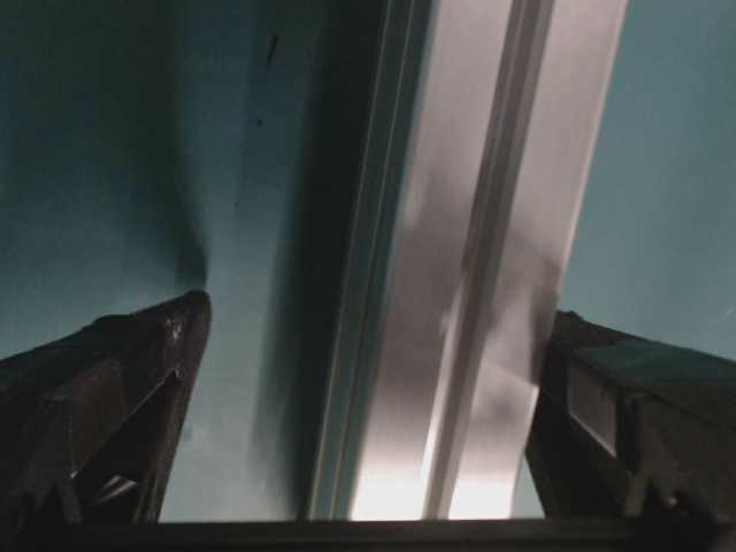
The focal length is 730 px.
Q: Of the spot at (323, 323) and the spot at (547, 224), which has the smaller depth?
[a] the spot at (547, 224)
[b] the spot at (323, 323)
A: [a] the spot at (547, 224)
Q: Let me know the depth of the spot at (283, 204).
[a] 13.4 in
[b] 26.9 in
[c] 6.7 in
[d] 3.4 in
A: [c] 6.7 in
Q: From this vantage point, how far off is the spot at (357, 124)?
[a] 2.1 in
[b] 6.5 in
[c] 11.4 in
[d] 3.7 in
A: [b] 6.5 in
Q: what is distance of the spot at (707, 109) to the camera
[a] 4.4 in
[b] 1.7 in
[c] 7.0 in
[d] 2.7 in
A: [c] 7.0 in
